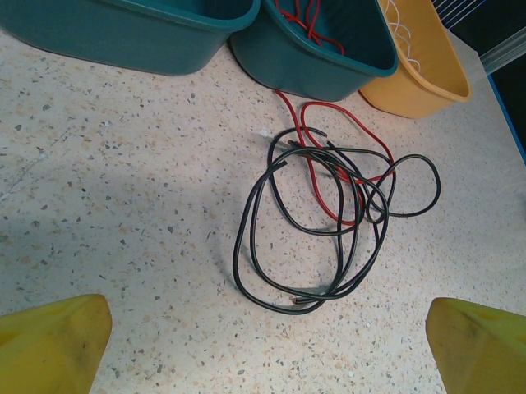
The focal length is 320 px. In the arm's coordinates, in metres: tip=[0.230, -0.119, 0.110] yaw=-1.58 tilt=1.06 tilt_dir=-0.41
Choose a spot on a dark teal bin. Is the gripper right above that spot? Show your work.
Dark teal bin: at (273, 49)
Spot straight below the gripper: (161, 331)
Gap right in the image ≈ 0.041 m
Gap up in the image ≈ 0.196 m
Image right, in the arm's axes = (cos(yaw), sin(yaw)) = (cos(-1.58), sin(-1.58)) = (-0.009, -1.000)
Image up, in the arm's axes = (-sin(yaw), cos(yaw)) = (1.000, -0.009)
Move = gap right × image right + gap up × image up = 0.041 × (-0.009, -1.000) + 0.196 × (1.000, -0.009) = (0.196, -0.043) m
Target = tip + move = (0.230, -0.119) + (0.196, -0.043) = (0.426, -0.162) m
Length of the move = √(0.196² + (-0.043)²) = 0.201 m
Lined up (within 0.02 m)? 0.201 ≥ 0.02, so no
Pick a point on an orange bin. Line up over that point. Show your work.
Orange bin: at (424, 85)
Spot straight below the gripper: (161, 331)
Gap right in the image ≈ 0.212 m
Gap up in the image ≈ 0.236 m
Image right, in the arm's axes = (cos(yaw), sin(yaw)) = (cos(-1.58), sin(-1.58)) = (-0.009, -1.000)
Image up, in the arm's axes = (-sin(yaw), cos(yaw)) = (1.000, -0.009)
Move = gap right × image right + gap up × image up = 0.212 × (-0.009, -1.000) + 0.236 × (1.000, -0.009) = (0.234, -0.214) m
Target = tip + move = (0.230, -0.119) + (0.234, -0.214) = (0.464, -0.333) m
Length of the move = √(0.234² + (-0.214)²) = 0.317 m
Lined up already (within 0.02 m)? 0.317 ≥ 0.02, so no
